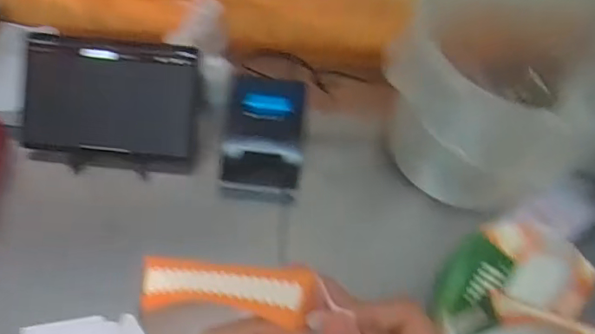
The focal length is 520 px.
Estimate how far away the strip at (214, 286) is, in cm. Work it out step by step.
Endpoints: (139, 294), (317, 306)
Actual span ≈ 10.4 cm
Apparent span = sqrt((317 - 139)^2 + (306 - 294)^2) = 178 px
Distance from the camera = focal length * actual span / apparent span = 520 * 10.4 / 178 = 30.4 cm
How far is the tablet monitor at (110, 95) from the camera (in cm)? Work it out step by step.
Endpoints: (23, 104), (200, 104)
Actual span ≈ 24.6 cm
Apparent span = 200 - 23 = 177 px
Distance from the camera = focal length * actual span / apparent span = 520 * 24.6 / 177 = 72.3 cm
